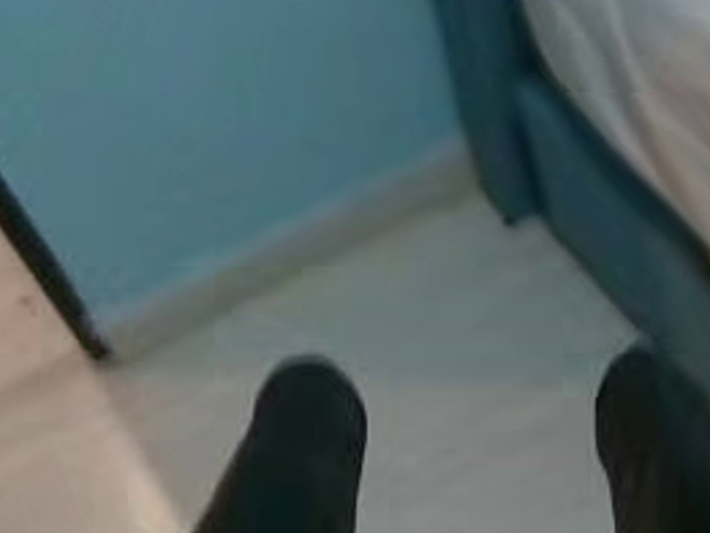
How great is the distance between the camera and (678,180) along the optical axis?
2.382 ft

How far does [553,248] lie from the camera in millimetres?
1122

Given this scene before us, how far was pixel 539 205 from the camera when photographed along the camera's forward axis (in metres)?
1.105

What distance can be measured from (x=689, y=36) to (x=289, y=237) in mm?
555

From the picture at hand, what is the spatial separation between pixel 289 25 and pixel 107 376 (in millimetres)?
415

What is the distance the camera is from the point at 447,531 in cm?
95.1

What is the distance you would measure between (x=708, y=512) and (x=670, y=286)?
2.664ft

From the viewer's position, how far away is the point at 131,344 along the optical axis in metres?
1.149

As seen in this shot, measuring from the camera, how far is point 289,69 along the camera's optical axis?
1.022 metres

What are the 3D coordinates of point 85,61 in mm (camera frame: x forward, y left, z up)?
(937, 225, 173)

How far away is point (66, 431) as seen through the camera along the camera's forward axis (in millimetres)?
1123

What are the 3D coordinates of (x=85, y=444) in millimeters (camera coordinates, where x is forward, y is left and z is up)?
(1107, 262, -173)

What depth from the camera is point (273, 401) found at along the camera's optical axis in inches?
4.56

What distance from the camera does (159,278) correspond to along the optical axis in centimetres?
112.1

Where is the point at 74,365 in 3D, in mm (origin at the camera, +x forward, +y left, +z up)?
(1176, 290, -102)
